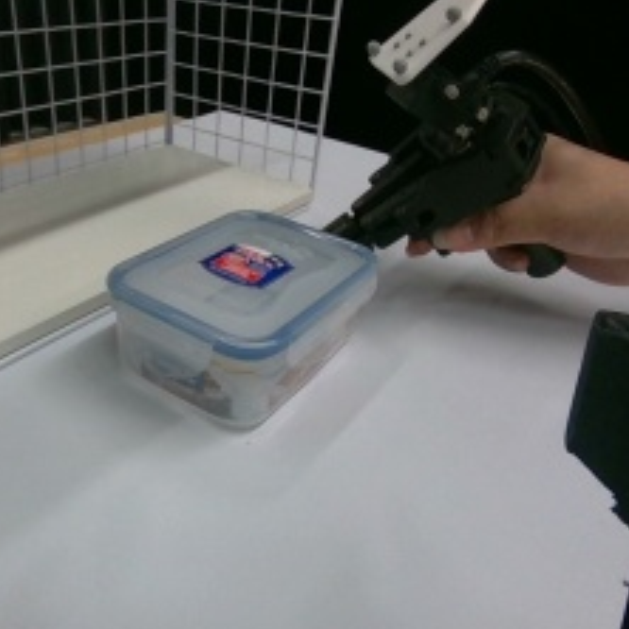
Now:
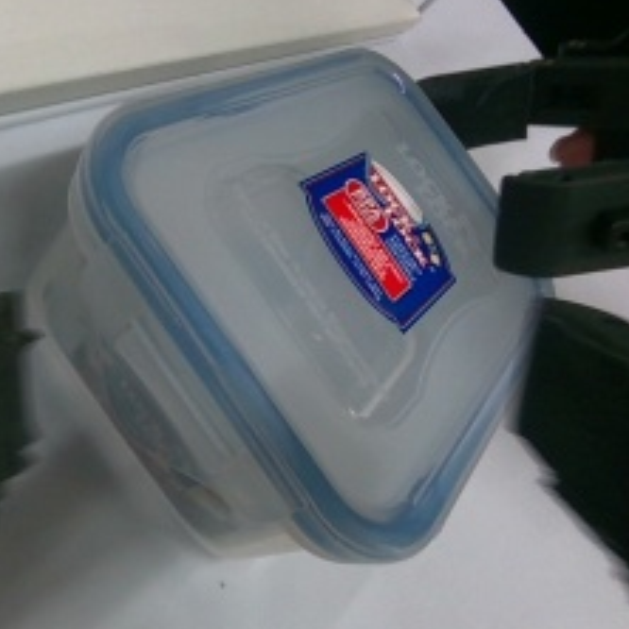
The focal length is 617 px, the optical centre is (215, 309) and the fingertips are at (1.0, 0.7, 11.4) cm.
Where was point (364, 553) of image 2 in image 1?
[256, 350]
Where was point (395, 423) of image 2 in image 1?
[264, 314]
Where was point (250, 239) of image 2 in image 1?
[178, 282]
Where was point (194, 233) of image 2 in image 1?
[153, 288]
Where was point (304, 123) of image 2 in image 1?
[199, 244]
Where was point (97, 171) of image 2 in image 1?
[110, 284]
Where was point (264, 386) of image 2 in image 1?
[195, 318]
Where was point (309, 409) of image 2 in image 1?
[220, 319]
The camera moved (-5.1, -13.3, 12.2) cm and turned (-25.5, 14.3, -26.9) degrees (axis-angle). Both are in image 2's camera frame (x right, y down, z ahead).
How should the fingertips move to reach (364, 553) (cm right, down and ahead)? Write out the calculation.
Match in image 1: (256, 350)
Lens distortion: small
Corrected for the turn = (256, 350) rotated by (25.5, -14.3, 26.9) degrees = (145, 49)
Shift in y = 49 − 553 = -504 px
Pixels from centre = 49 − 309 = -260 px
Depth = (focal length × move down − pixels from centre × move ahead) / shift = (617 × (-13.3) − (-260) × 12.2) / (-504) = (-8206.1 − (-3172)) / (-504) = -5034.1 / (-504) = 10.0 cm
Right of the camera = (x − centre x) × depth / focal length = (364 − 215) × 10.0 / 617 = 2.4 cm
Down from the camera = (y − centre y) × depth / focal length = (553 − 309) × 10.0 / 617 = 4.0 cm
From the fingertips = (right, down, depth) − fingertips = (2.4, 4.0, 10.0) − (1.0, 0.7, 11.4) = (1.4, 3.3, -1.4) cm
Would closing now pinch that exact spot? no
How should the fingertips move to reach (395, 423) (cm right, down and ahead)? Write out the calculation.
Match in image 1: (264, 314)
Lens distortion: small
Corrected for the turn = (264, 314) rotated by (25.5, -14.3, 26.9) degrees = (171, 16)
Shift in y = 16 − 423 = -407 px
Pixels from centre = 16 − 309 = -293 px
Depth = (focal length × move down − pixels from centre × move ahead) / shift = (617 × (-13.3) − (-293) × 12.2) / (-407) = (-8206.1 − (-3574.6)) / (-407) = -4631.5 / (-407) = 11.4 cm
Right of the camera = (x − centre x) × depth / focal length = (395 − 215) × 11.4 / 617 = 3.3 cm
Down from the camera = (y − centre y) × depth / focal length = (423 − 309) × 11.4 / 617 = 2.1 cm
From the fingertips = (right, down, depth) − fingertips = (3.3, 2.1, 11.4) − (1.0, 0.7, 11.4) = (2.3, 1.4, 0.0) cm
Would closing now pinch that exact spot? maybe
